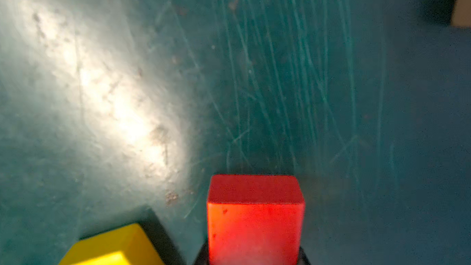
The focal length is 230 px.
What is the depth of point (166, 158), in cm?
7.9
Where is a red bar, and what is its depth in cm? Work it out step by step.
Position in the image: (256, 206)
Endpoints: (209, 254), (297, 254)
Size in the image = 297 − 209 = 88 px
Physical size ≈ 2.8 cm
Depth = focal length × physical size ÷ size in the image = 230 × 2.8 ÷ 88 = 7.3 cm
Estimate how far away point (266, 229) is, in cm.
7.0
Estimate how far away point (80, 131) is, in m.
0.07
